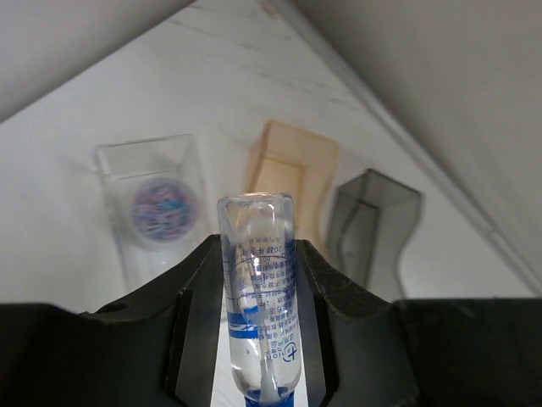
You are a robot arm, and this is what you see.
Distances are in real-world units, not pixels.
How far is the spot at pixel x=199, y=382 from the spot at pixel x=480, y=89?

43.1 cm

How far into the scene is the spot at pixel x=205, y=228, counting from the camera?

33.7 cm

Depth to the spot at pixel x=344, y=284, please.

9.1 cm

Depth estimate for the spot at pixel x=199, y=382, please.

9.7 cm

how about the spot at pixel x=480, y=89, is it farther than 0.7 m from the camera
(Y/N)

N

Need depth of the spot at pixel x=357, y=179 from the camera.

35.7 cm

